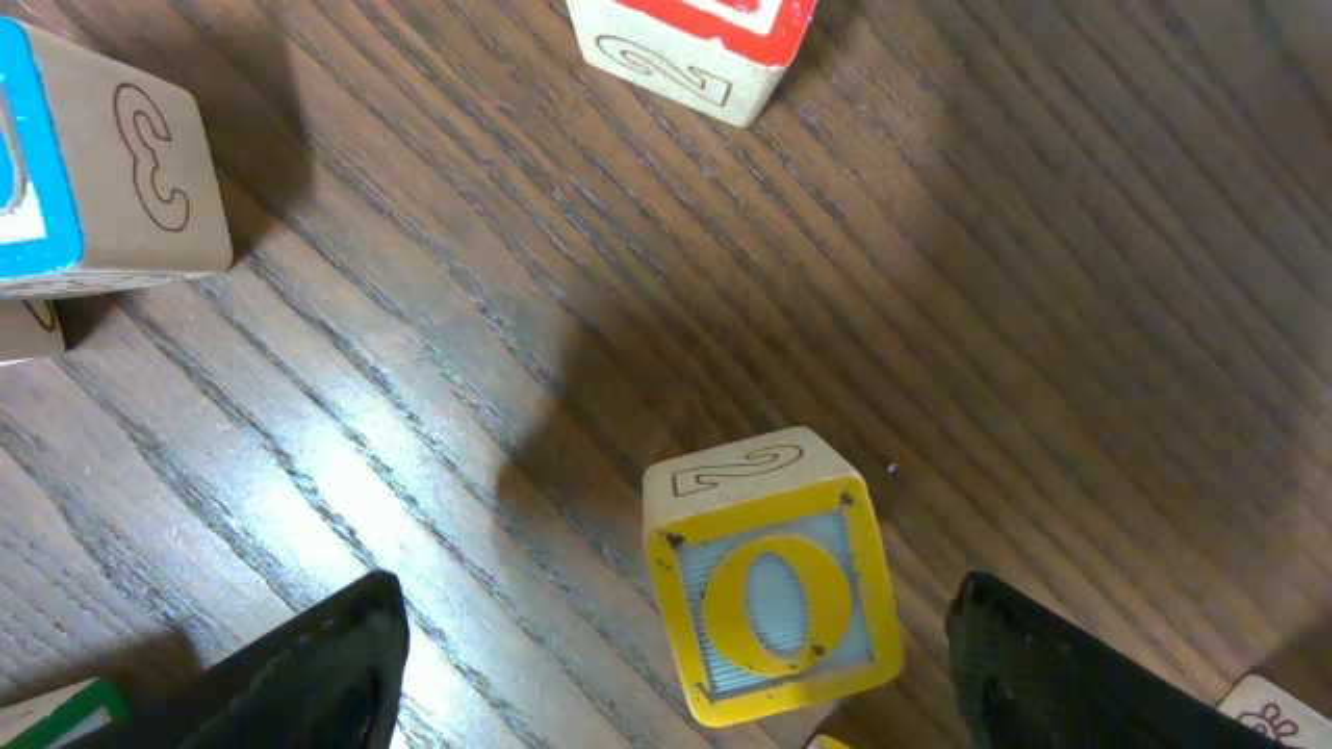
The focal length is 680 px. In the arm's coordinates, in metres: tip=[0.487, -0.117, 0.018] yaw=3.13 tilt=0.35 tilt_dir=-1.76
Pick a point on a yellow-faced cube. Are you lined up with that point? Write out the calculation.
Yellow-faced cube: at (760, 529)
Where the gripper would land: (664, 614)
Error right in the picture ≈ 0.012 m
Error up in the picture ≈ 0.014 m
Picture right, in the arm's axes = (cos(yaw), sin(yaw)) = (cos(3.13), sin(3.13)) = (-1.000, 0.012)
Picture up, in the arm's axes = (-sin(yaw), cos(yaw)) = (-0.012, -1.000)
Move = error right × picture right + error up × picture up = 0.012 × (-1.000, 0.012) + 0.014 × (-0.012, -1.000) = (-0.012, -0.014) m
Goal = tip + move = (0.487, -0.117) + (-0.012, -0.014) = (0.475, -0.131) m
Distance to move = √((-0.012)² + (-0.014)²) = 0.018 m
Lined up (within 0.02 m)? 0.018 < 0.02, so yes
